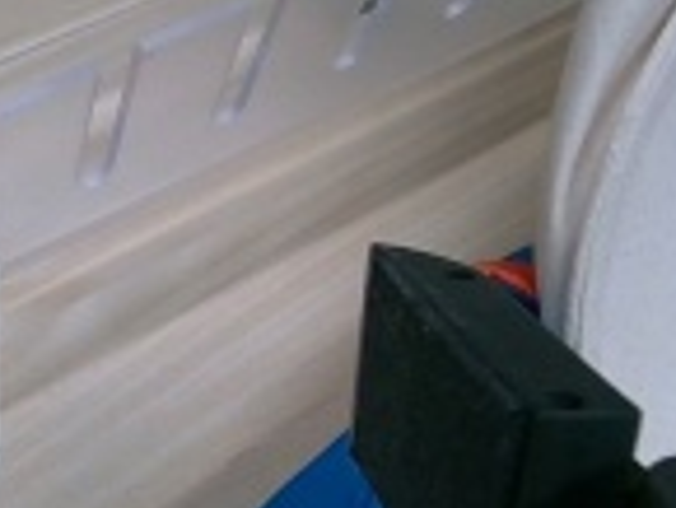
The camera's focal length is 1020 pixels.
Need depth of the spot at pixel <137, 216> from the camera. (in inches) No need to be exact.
10 inches.
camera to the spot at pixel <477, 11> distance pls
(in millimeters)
305 millimeters.
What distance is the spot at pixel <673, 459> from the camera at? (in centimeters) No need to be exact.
8 centimeters.
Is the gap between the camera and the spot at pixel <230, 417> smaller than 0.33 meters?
Yes.
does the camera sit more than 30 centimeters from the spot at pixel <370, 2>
No.
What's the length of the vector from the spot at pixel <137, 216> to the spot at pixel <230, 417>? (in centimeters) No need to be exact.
6 centimeters.
